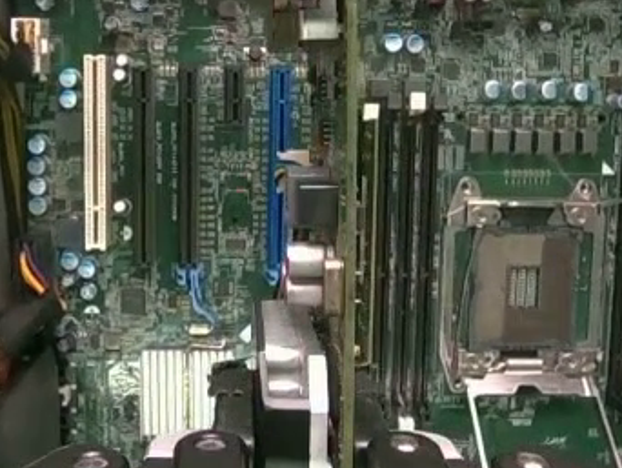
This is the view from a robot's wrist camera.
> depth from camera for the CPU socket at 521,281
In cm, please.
34.8
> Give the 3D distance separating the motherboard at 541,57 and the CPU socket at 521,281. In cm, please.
10.4
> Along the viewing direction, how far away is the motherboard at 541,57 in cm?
33.2
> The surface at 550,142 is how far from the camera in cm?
33.3
